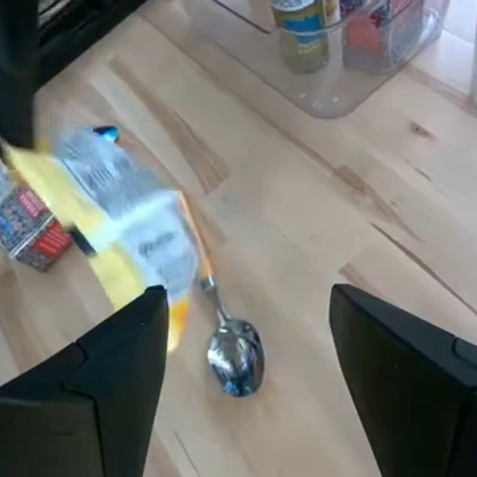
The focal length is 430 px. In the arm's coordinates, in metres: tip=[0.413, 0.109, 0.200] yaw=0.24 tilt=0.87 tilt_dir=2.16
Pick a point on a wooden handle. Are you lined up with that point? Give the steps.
Wooden handle: at (207, 270)
Going straight down, the gripper lands at: (352, 389)
Offset right in the image ≈ -0.101 m
Offset up in the image ≈ 0.095 m
Image right, in the arm's axes = (cos(yaw), sin(yaw)) = (cos(0.24), sin(0.24)) = (0.971, 0.238)
Image up, in the arm's axes = (-sin(yaw), cos(yaw)) = (-0.238, 0.971)
Move = offset right × image right + offset up × image up = -0.101 × (0.971, 0.238) + 0.095 × (-0.238, 0.971) = (-0.121, 0.068) m
New position = tip + move = (0.413, 0.109) + (-0.121, 0.068) = (0.292, 0.177) m
Length of the move = √((-0.121)² + 0.068²) = 0.139 m
Lined up (within 0.02 m)? 0.139 ≥ 0.02, so no
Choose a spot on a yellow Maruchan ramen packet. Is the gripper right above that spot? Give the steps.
Yellow Maruchan ramen packet: at (106, 198)
Going straight down, the gripper lands at: (352, 389)
Offset right in the image ≈ -0.072 m
Offset up in the image ≈ 0.062 m
Image right, in the arm's axes = (cos(yaw), sin(yaw)) = (cos(0.24), sin(0.24)) = (0.971, 0.238)
Image up, in the arm's axes = (-sin(yaw), cos(yaw)) = (-0.238, 0.971)
Move = offset right × image right + offset up × image up = -0.072 × (0.971, 0.238) + 0.062 × (-0.238, 0.971) = (-0.085, 0.043) m
New position = tip + move = (0.413, 0.109) + (-0.085, 0.043) = (0.328, 0.152) m
Length of the move = √((-0.085)² + 0.043²) = 0.095 m
Lined up (within 0.02 m)? 0.095 ≥ 0.02, so no
